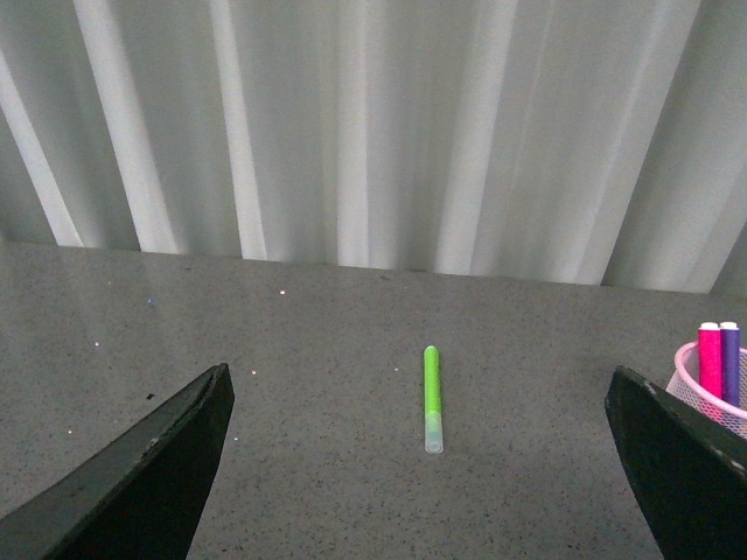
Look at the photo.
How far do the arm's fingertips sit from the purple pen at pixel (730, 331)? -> 16.0 in.
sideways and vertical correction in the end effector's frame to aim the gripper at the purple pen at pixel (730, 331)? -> Right by 11.4 in, down by 6.2 in.
